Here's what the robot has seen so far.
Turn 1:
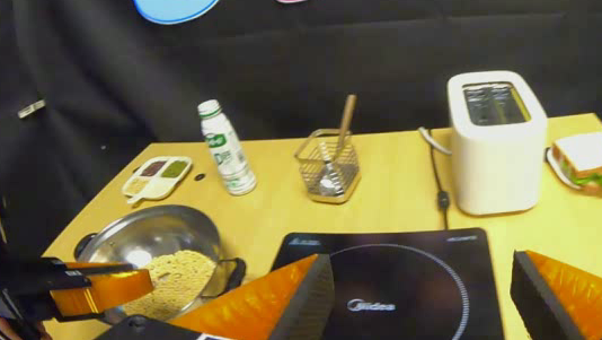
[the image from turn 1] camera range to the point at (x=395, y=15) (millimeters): 718
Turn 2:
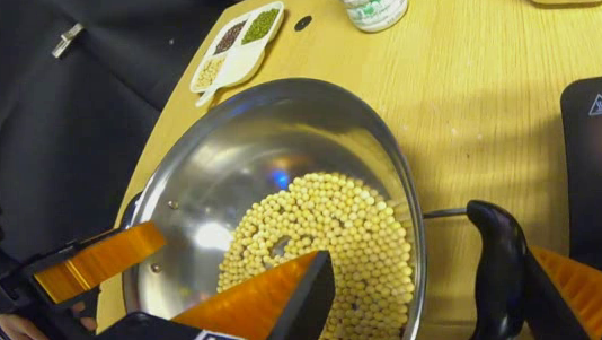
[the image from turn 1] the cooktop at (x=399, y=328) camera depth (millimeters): 339
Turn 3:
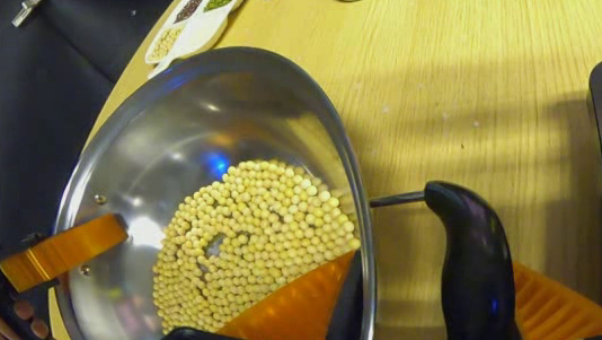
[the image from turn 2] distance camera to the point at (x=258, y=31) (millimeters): 492
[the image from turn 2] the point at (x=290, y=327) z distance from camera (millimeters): 105
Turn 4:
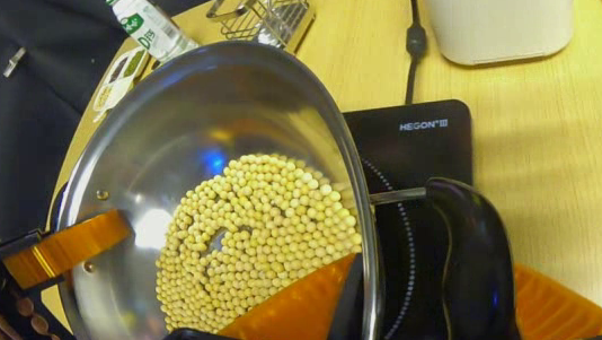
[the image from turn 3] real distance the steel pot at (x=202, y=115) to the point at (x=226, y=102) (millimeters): 25
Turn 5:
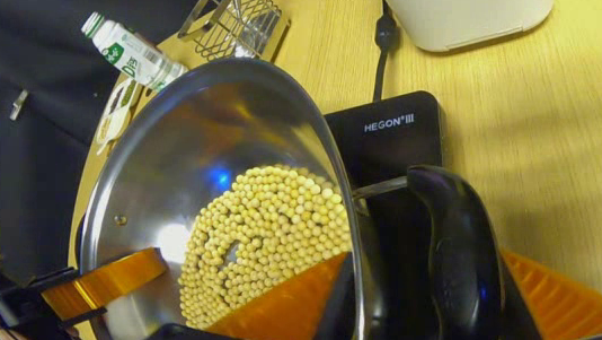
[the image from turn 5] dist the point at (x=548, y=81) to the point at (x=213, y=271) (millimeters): 293
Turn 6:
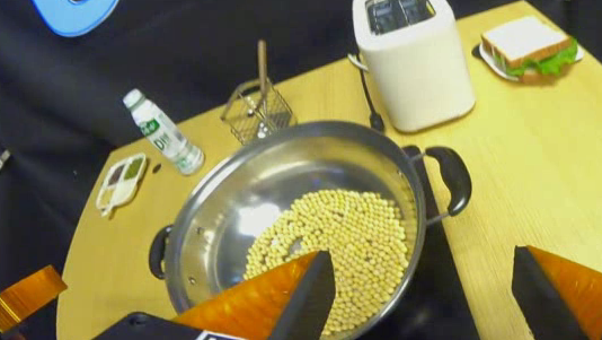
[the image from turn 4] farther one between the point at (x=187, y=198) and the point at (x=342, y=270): point at (x=187, y=198)
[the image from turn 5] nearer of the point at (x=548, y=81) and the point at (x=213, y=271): point at (x=548, y=81)
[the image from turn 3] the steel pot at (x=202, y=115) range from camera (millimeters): 233
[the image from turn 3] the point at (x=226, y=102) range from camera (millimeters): 218
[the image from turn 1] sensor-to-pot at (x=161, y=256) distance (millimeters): 571
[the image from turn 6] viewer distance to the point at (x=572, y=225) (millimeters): 282
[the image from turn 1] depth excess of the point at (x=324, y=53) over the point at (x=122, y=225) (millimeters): 252
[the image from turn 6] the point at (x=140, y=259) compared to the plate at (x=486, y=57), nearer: plate at (x=486, y=57)
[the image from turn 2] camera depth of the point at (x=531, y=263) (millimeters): 115
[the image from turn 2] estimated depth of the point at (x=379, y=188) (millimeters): 227
